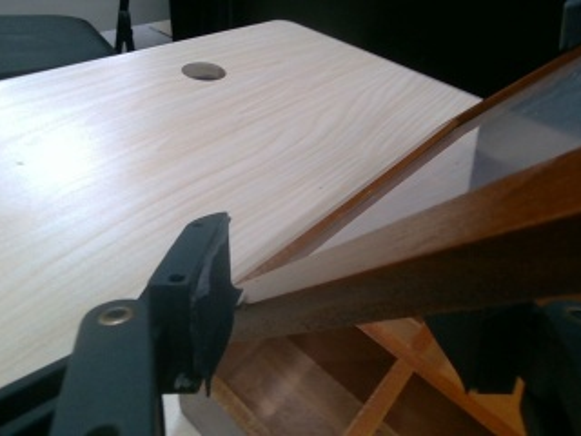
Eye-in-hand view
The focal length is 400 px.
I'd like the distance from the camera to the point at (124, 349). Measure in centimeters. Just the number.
5.9
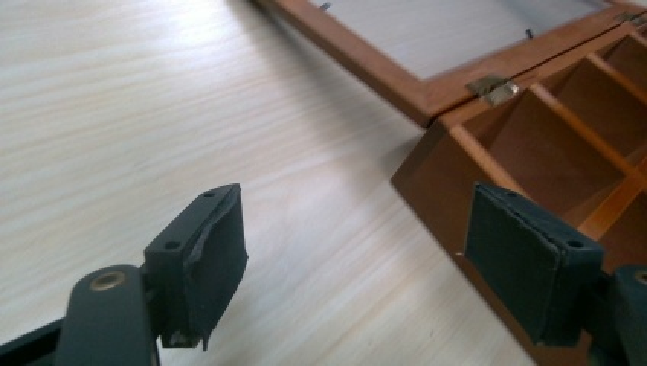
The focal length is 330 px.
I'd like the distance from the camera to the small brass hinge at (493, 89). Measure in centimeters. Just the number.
15.4
